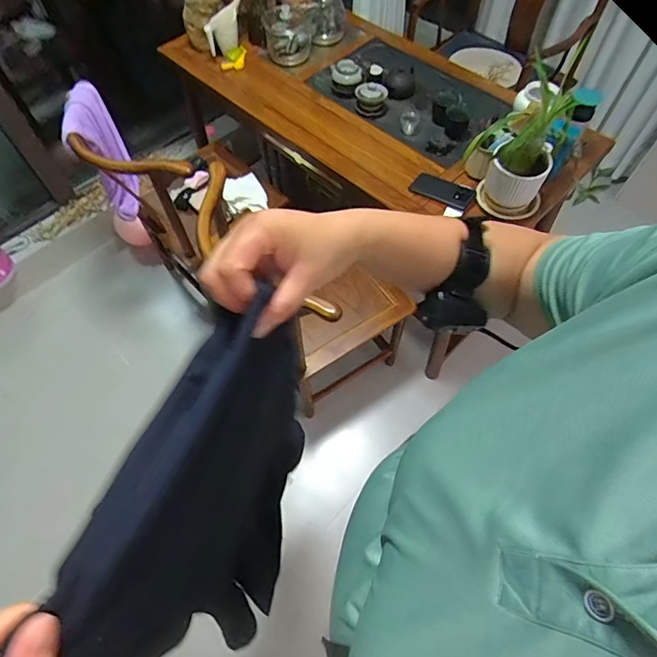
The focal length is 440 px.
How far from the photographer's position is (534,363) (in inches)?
11.83

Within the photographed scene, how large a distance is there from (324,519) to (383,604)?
1.34 metres

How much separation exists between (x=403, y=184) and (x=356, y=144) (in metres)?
0.21

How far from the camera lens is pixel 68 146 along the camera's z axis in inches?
46.88

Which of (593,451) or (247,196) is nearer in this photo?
(593,451)

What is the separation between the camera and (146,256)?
190.3cm

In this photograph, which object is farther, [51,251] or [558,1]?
[51,251]

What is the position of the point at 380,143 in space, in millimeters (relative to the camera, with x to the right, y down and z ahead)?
(158, -561, 1339)

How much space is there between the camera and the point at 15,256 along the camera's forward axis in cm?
170.7

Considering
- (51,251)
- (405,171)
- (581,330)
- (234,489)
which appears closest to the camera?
(581,330)

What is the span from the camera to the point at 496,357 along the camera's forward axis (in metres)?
1.34

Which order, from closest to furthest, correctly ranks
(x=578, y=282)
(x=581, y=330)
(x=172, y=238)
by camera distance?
1. (x=581, y=330)
2. (x=578, y=282)
3. (x=172, y=238)

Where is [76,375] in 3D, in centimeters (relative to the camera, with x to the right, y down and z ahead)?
(-103.5, 19.3, 181.7)

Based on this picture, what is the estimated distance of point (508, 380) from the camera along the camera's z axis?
0.31 metres

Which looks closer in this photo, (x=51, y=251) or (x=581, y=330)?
(x=581, y=330)

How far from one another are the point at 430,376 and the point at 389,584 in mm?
1397

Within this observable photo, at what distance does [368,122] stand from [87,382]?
4.925ft

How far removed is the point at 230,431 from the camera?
0.60 meters

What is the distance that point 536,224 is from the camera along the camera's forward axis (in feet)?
3.81

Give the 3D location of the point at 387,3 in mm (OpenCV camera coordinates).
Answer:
(306, -1679, 2283)

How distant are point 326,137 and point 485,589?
1295 mm

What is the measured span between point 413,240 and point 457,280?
6.5 cm

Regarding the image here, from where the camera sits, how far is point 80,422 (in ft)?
6.15
